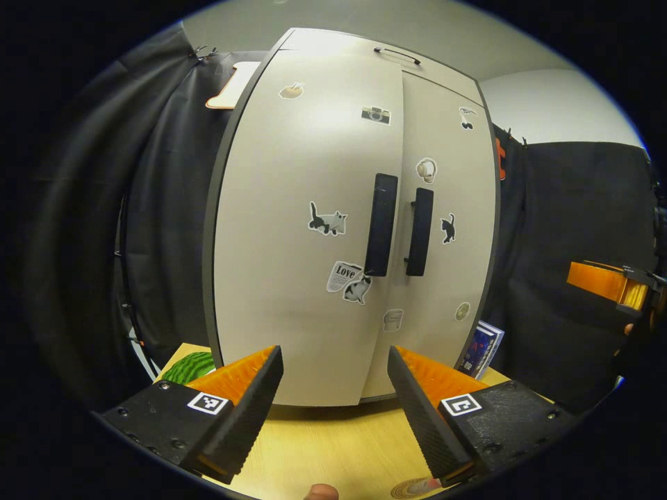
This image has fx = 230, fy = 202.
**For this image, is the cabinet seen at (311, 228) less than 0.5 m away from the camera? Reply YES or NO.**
YES

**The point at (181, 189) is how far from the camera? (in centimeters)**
53.7 cm

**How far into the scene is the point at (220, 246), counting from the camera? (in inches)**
10.1 in

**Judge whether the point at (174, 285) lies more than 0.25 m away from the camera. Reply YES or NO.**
YES

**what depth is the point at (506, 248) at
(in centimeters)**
64.3 cm

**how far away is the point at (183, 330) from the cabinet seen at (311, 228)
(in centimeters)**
69.7 cm

